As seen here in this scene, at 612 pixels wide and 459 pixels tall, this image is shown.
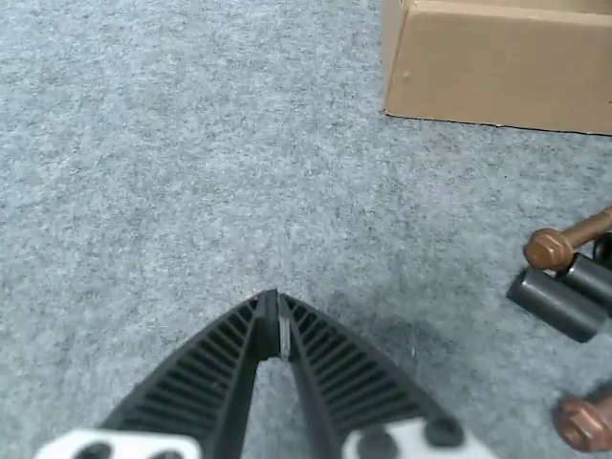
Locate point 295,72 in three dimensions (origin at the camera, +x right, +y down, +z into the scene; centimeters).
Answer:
(-0.5, -10.0, 27.6)

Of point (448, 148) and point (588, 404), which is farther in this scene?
point (448, 148)

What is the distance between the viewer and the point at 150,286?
0.196 metres

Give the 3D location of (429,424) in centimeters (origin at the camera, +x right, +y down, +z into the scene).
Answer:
(2.3, 3.5, 7.8)

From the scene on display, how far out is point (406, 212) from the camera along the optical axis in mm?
221

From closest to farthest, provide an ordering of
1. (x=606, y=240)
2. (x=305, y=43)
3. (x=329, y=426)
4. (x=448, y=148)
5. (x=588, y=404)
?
1. (x=329, y=426)
2. (x=588, y=404)
3. (x=606, y=240)
4. (x=448, y=148)
5. (x=305, y=43)

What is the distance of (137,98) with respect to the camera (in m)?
0.258

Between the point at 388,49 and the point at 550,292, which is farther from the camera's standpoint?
the point at 388,49

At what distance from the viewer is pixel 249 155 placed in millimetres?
239

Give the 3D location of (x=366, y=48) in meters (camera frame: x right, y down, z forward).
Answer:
(0.042, -0.121, 0.290)

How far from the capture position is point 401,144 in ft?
0.806

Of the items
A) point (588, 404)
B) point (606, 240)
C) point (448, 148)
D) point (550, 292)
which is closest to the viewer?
point (588, 404)

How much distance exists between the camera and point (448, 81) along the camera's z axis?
0.756ft

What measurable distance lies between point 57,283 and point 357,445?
0.559 ft

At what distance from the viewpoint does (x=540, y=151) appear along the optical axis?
24.6 cm

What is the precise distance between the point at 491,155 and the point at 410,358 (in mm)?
128

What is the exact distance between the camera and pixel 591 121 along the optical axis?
24.4cm

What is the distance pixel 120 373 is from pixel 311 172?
0.132 metres

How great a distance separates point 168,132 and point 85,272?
0.091m

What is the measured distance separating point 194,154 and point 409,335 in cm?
14.6

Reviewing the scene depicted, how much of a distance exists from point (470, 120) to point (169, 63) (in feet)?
0.619

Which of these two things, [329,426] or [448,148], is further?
[448,148]

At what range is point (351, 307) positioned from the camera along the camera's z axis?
0.194 meters
